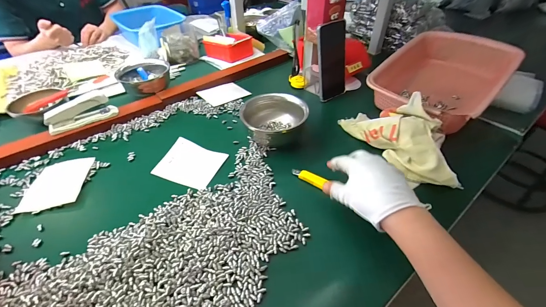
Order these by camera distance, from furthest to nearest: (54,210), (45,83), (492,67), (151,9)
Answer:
(151,9)
(45,83)
(492,67)
(54,210)

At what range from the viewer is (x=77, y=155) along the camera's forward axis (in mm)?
504

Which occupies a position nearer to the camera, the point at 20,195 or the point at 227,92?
the point at 20,195

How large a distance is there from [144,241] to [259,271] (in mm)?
160

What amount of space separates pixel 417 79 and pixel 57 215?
77.0cm

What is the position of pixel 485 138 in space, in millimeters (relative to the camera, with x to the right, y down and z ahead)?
(391, -28, 472)

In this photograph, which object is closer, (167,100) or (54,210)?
(54,210)

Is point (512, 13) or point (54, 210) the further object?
point (512, 13)

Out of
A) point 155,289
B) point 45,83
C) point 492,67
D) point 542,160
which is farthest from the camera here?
point 542,160

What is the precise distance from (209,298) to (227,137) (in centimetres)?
30.6

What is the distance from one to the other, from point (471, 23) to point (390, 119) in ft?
4.360

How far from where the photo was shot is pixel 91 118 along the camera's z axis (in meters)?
0.543

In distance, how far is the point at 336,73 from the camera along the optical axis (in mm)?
600

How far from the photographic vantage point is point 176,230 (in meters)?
0.366

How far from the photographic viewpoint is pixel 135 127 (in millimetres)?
559

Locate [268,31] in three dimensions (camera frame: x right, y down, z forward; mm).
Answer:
(-15, -373, 786)

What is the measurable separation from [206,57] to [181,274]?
67.6cm

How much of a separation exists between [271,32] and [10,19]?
0.981m

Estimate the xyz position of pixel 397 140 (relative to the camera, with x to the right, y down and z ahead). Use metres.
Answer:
(0.214, -0.022, 0.439)

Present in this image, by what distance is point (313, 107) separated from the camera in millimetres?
662

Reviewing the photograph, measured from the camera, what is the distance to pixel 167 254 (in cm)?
34.0

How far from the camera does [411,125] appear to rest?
16.92 inches

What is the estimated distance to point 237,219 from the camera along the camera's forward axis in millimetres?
376
